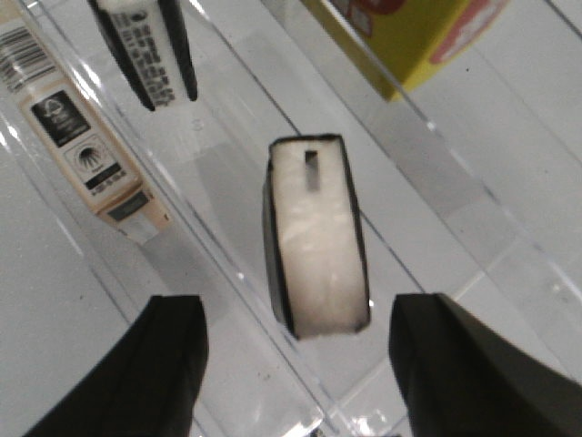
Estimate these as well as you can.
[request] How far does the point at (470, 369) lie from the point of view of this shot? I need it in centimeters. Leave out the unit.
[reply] 8.8
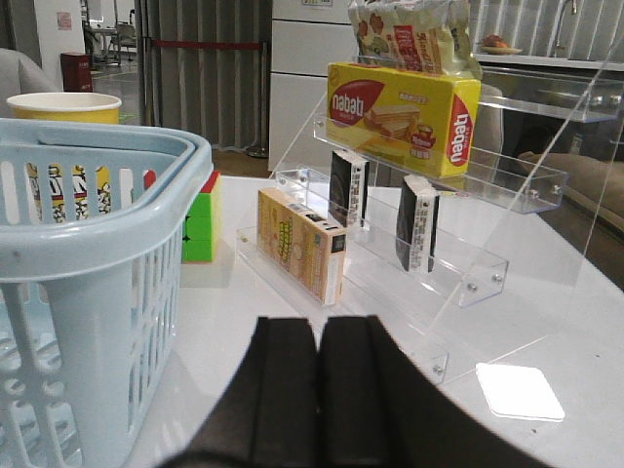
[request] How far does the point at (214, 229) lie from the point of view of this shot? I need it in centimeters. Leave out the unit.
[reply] 57.9
